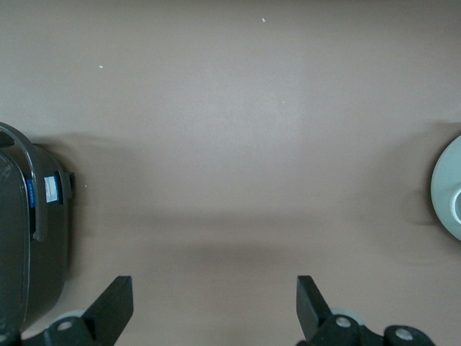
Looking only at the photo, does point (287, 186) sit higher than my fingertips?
yes
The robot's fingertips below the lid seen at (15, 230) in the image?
yes
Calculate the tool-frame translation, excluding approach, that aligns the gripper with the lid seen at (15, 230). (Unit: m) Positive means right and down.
[-0.327, 0.045]
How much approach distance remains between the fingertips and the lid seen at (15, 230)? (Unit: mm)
261
